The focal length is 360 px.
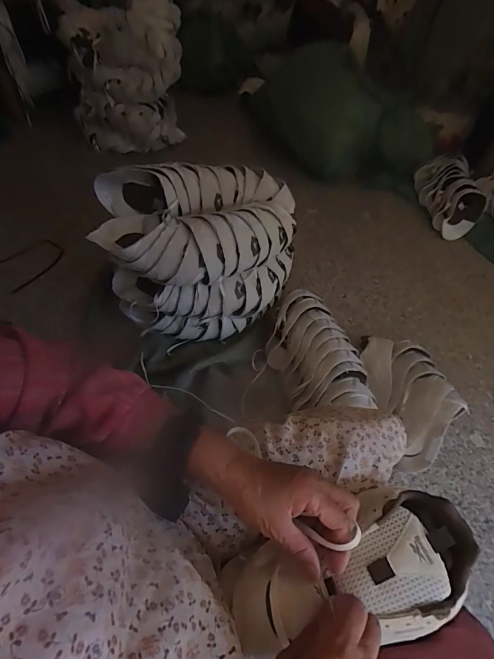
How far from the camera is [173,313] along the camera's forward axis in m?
0.936

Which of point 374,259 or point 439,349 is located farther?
point 374,259

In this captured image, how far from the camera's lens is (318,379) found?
34.00 inches

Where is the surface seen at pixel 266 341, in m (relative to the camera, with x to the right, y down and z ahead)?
(0.054, 0.035, 1.027)

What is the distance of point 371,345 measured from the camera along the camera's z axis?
94.2 cm

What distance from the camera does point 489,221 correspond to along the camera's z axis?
1.492 meters

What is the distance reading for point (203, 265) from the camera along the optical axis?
31.21 inches

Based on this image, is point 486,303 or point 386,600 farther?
point 486,303

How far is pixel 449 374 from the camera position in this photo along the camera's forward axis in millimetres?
1025

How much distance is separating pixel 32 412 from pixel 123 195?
2.552 feet

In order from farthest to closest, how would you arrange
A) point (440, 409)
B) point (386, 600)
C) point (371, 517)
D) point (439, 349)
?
point (439, 349), point (440, 409), point (371, 517), point (386, 600)

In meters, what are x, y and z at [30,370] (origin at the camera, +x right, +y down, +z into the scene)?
(-0.195, 0.037, 0.327)

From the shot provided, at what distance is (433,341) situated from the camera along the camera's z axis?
1.104 m

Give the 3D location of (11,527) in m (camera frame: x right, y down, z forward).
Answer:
(-0.126, 0.106, 0.194)

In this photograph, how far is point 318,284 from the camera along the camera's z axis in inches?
47.98

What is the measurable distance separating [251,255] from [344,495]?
0.587 meters

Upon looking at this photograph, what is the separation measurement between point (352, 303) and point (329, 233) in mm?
363

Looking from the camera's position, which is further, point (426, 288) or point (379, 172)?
point (379, 172)

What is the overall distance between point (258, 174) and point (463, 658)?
931mm

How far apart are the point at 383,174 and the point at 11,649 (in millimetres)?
1856

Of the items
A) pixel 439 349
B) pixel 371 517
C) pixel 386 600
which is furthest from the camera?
pixel 439 349

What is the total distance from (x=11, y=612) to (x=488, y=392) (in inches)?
44.32

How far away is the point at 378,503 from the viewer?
0.354 meters
